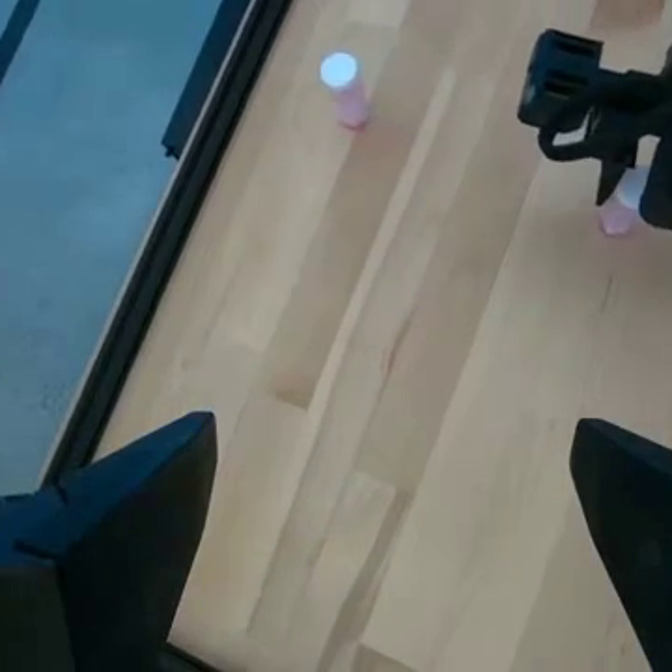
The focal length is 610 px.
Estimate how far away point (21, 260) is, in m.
1.51
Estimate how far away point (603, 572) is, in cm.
38.4
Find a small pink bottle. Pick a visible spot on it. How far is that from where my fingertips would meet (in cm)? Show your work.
Where the fingertips would meet: pixel (397, 448), depth ≈ 11.0 cm
Small pink bottle: pixel (338, 68), depth ≈ 42.3 cm
Forward = object depth - fingertip depth = 42.3 - 11.0 = 31.3 cm
Right of the fingertips ≈ -1.2 cm
Down from the fingertips ≈ -21.2 cm
Total distance = sqrt(forward^2 + right^2 + down^2) = sqrt(31.3^2 + (-1.2)^2 + (-21.2)^2) = 37.8 cm
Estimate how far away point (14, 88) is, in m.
1.63
